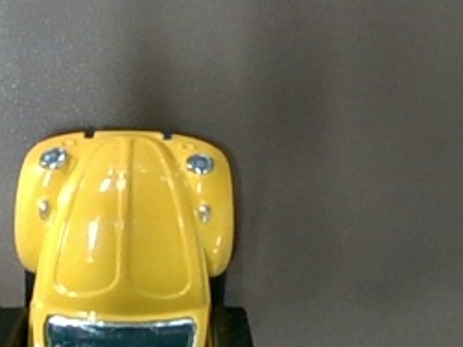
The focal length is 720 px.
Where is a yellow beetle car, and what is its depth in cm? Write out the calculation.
Pixel: (126, 211)
Endpoints: (30, 321), (209, 321)
Apparent size = 209 - 30 = 179 px
True size ~ 3.5 cm
Depth = focal length * true size / apparent size = 720 * 3.5 / 179 = 14.1 cm
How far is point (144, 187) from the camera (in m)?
0.144
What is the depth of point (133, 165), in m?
0.145
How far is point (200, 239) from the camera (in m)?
0.148
